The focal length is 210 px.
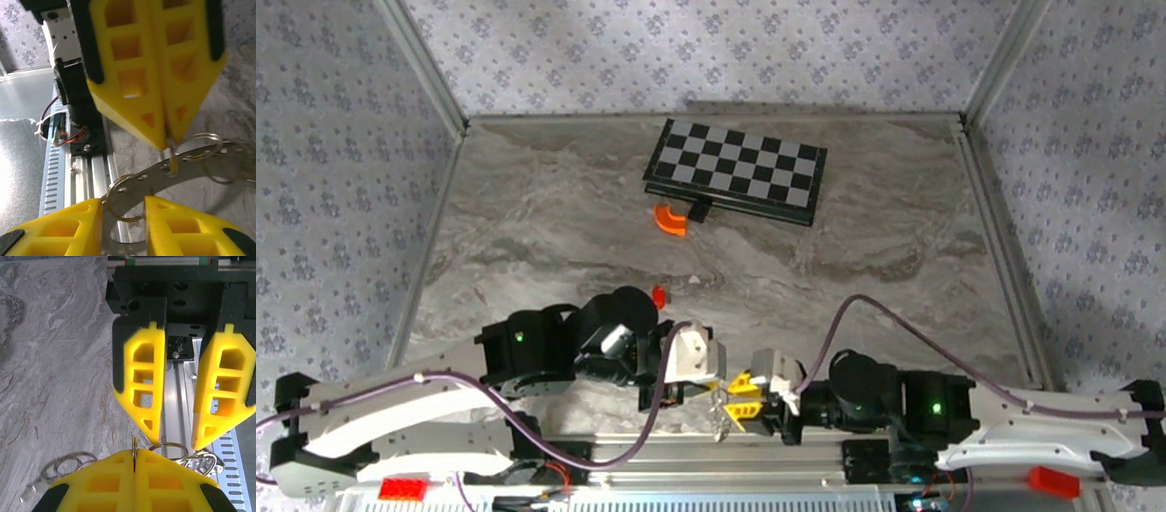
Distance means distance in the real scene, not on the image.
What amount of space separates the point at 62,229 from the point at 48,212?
0.929 ft

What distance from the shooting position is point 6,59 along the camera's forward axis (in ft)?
2.089

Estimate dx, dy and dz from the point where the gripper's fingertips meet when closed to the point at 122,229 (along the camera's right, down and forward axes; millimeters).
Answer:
(-6, 109, 201)

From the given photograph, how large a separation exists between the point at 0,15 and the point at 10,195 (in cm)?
50.2

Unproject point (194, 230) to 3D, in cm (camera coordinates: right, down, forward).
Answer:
(2.3, 3.5, 7.2)

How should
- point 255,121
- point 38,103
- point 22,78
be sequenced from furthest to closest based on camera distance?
point 22,78
point 38,103
point 255,121

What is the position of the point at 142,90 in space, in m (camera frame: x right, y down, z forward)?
(0.006, -0.015, 0.081)

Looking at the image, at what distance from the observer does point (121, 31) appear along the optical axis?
2.76 inches

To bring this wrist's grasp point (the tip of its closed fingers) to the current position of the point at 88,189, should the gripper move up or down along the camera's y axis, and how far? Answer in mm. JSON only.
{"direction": "down", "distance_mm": 67}

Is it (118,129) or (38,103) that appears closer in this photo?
(118,129)

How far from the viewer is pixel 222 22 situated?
0.247 feet

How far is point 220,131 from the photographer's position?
1.393 feet

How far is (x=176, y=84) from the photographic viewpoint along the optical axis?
7.7 centimetres

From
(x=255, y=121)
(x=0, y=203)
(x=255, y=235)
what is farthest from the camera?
(x=255, y=121)

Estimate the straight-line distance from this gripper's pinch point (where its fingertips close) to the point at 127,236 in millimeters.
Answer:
225

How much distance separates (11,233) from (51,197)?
300 mm

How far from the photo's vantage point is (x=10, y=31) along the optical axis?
591mm

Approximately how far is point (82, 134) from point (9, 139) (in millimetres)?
161

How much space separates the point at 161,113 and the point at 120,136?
1.151 feet

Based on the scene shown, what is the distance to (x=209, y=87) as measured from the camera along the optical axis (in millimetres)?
79

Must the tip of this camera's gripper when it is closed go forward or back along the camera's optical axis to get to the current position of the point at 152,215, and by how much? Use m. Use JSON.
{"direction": "back", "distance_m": 0.020}

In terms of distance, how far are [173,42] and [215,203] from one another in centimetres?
30.1

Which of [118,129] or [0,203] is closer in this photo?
[0,203]

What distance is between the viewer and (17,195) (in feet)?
1.120

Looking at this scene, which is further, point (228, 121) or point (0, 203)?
point (228, 121)

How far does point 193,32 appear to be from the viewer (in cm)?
7.5

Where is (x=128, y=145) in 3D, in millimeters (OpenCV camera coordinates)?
(0, 34, 409)
